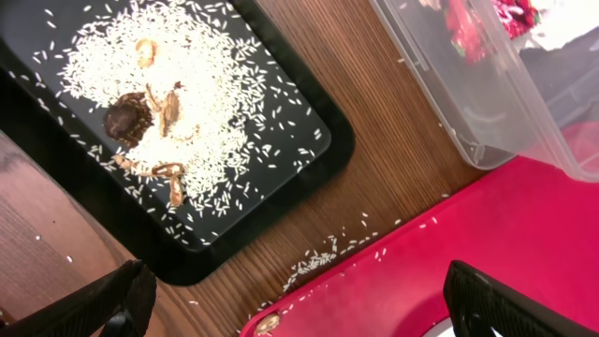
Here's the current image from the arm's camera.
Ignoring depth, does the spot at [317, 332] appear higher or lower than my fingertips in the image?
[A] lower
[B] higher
A
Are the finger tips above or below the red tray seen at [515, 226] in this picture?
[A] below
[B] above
A
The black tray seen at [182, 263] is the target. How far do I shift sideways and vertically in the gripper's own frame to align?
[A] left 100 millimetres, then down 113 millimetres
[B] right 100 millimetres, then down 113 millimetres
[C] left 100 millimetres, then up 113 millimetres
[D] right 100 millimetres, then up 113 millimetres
A
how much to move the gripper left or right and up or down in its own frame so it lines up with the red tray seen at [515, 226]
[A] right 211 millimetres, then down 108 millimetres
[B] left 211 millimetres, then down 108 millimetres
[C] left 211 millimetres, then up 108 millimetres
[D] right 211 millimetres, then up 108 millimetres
A
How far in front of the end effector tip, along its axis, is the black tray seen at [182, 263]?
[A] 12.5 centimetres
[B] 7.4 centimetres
A
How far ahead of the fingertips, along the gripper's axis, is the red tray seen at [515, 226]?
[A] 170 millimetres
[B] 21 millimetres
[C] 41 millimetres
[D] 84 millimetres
A
